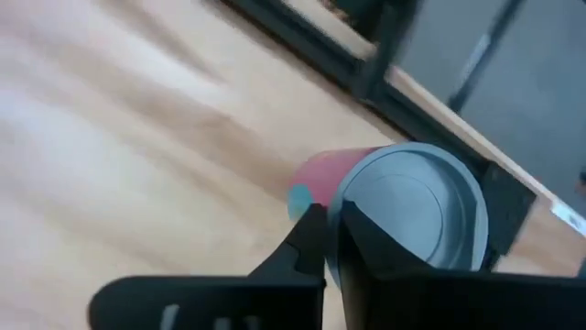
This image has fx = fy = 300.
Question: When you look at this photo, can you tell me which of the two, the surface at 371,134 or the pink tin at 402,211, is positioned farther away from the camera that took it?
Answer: the surface at 371,134

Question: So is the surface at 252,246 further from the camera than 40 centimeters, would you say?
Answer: no

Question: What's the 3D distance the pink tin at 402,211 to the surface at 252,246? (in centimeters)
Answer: approximately 13.3 centimeters

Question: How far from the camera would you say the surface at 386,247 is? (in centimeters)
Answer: approximately 7.2 centimeters

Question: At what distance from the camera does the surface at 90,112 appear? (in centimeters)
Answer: approximately 19.8 centimeters

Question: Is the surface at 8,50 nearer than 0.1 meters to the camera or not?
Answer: no

